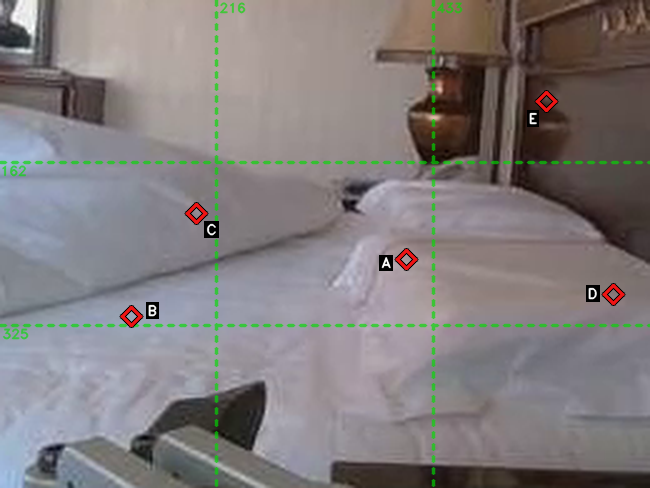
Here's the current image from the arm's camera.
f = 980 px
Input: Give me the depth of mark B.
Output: It's 131 centimetres away.
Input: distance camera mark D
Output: Around 102 centimetres.
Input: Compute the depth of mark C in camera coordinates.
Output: The camera is 158 centimetres from mark C.
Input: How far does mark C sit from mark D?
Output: Somewhere around 76 centimetres.
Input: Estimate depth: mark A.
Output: Looks like 126 centimetres.
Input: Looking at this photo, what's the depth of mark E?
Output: 237 centimetres from the camera.
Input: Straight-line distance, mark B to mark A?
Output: 36 centimetres
